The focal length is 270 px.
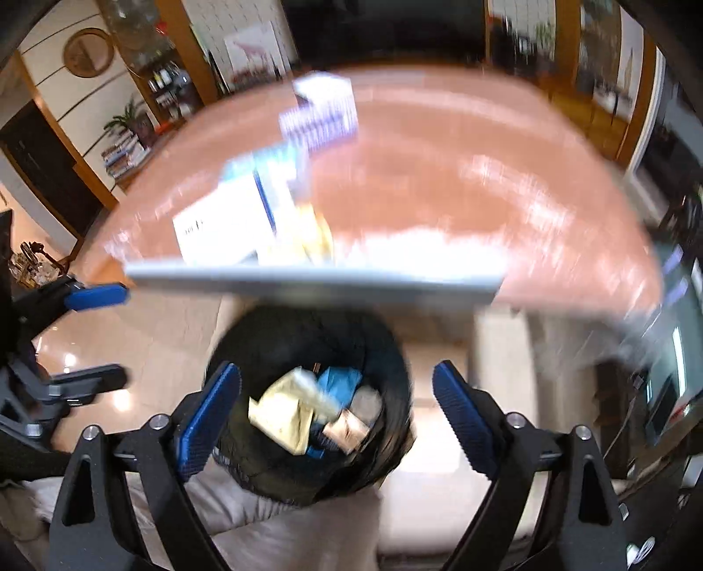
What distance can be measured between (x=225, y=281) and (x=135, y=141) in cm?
198.2

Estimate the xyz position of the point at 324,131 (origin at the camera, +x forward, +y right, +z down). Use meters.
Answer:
(0.234, -0.014, -0.166)

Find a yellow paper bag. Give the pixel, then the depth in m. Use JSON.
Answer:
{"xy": [281, 417], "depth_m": 0.322}

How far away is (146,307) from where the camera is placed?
1.151 metres

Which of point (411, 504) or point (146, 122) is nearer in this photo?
point (411, 504)

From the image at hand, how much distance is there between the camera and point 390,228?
0.183 metres

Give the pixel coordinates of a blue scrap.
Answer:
(338, 382)

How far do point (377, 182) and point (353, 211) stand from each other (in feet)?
0.127

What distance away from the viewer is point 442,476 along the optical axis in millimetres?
595

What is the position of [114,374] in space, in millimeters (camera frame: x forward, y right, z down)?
(106, -122, 42)

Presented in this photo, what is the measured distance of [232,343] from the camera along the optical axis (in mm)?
318

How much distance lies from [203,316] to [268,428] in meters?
0.872

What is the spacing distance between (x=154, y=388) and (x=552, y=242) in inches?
50.98

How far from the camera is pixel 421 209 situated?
0.187 metres

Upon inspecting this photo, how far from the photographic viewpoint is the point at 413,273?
14.6cm

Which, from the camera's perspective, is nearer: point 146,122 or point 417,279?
point 417,279

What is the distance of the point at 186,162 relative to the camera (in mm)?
325

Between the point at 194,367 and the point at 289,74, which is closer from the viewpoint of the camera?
the point at 194,367

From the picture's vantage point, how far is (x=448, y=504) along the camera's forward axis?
1.827ft

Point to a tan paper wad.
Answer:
(347,433)
